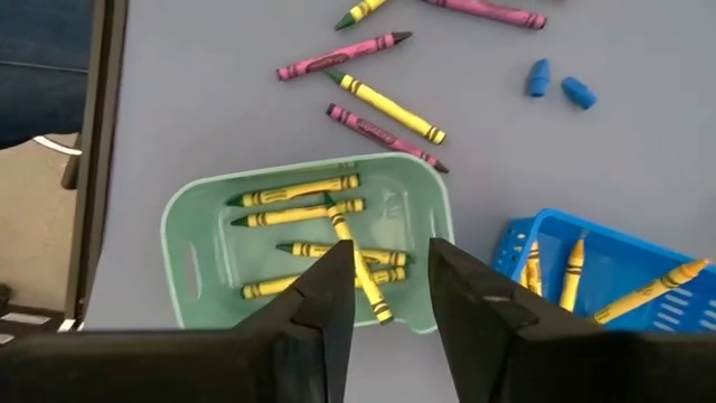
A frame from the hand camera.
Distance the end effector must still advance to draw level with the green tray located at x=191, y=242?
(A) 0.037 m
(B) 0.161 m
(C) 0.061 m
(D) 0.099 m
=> (D) 0.099 m
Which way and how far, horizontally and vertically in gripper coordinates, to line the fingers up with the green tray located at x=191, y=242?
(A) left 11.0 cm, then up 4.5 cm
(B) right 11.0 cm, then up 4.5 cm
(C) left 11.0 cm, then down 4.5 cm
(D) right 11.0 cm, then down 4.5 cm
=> (C) left 11.0 cm, then down 4.5 cm
